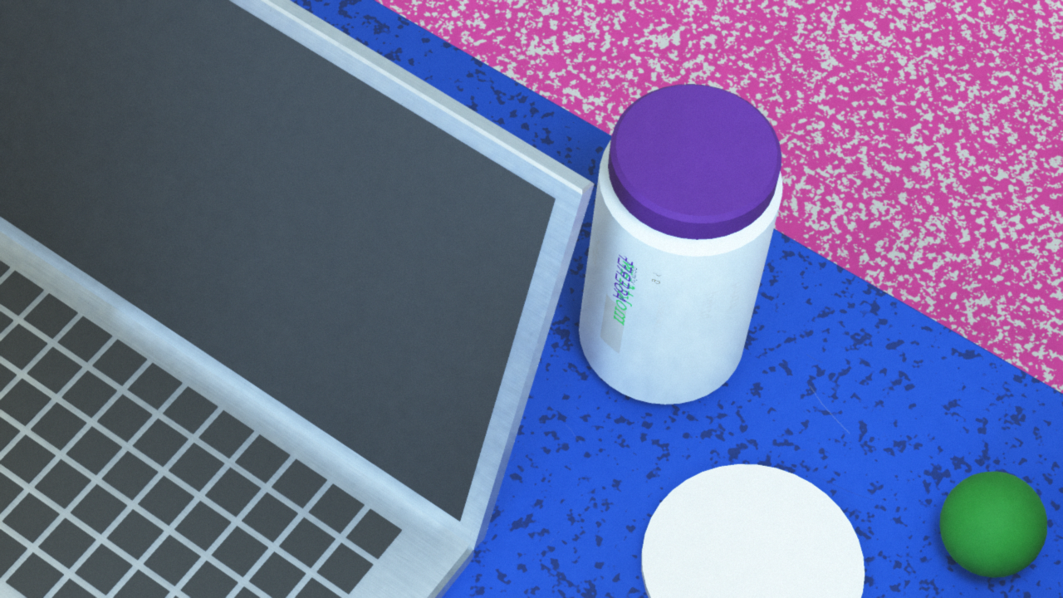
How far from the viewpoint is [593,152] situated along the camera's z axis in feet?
3.427

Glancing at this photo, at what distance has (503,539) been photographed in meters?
0.938

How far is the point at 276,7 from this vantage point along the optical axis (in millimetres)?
827

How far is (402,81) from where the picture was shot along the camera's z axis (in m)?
0.811

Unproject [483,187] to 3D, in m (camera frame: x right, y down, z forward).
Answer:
(-0.017, -0.040, 0.814)

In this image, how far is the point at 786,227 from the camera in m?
2.042

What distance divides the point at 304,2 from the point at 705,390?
279 millimetres

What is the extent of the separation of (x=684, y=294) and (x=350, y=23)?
0.265 meters

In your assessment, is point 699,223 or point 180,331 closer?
point 699,223

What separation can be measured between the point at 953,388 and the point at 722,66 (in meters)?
1.177

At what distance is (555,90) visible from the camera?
6.926 feet

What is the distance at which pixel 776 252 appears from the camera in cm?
102.0

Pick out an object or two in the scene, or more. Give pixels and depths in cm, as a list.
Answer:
- ball (993, 524): 90.8 cm

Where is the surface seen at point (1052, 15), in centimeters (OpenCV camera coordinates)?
(49.7, -27.0, 219.0)

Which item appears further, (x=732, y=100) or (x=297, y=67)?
(x=732, y=100)

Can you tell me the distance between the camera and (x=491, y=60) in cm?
212.6

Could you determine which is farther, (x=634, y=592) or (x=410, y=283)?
(x=634, y=592)

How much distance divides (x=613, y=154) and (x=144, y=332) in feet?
0.742
